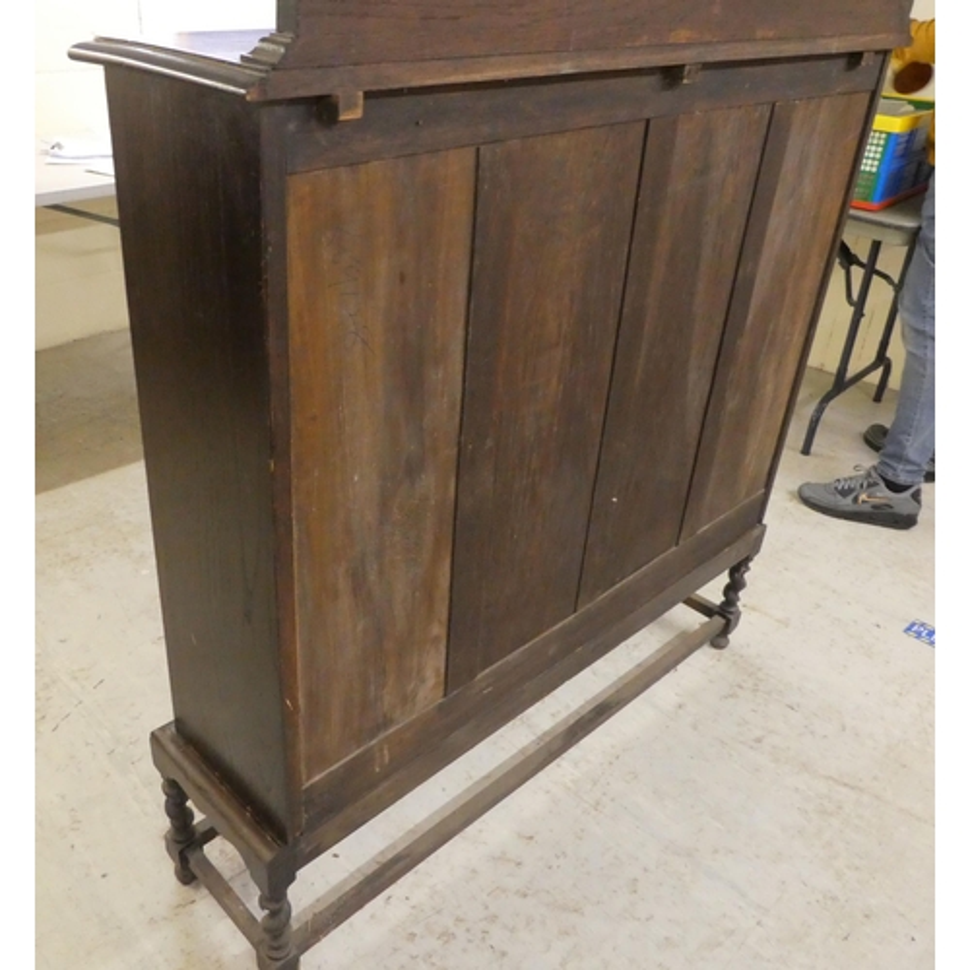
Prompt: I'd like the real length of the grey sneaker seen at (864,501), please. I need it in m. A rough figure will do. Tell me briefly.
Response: Roughly 0.3 meters at its longest.

